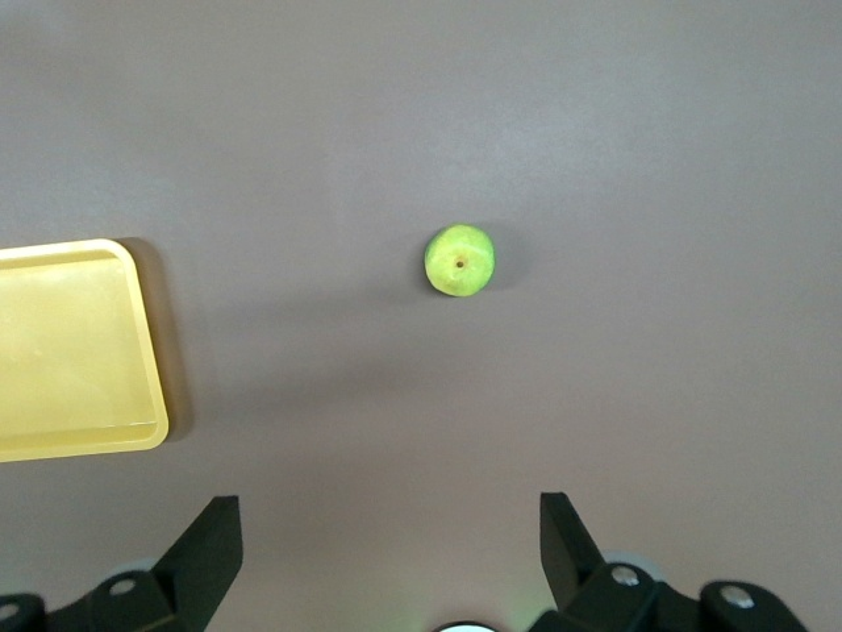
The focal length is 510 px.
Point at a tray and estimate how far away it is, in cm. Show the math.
Pixel: (80, 382)
Endpoints: (67, 243), (85, 453)
Size in the image = √((85 - 67)² + (453 - 243)²) = 211 px
Actual size ≈ 25.7 cm
Depth = focal length · actual size / size in the image = 510 · 25.7 / 211 = 62.1 cm
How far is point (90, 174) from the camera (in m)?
0.598
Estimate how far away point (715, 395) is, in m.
0.621
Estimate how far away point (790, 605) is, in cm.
67.4
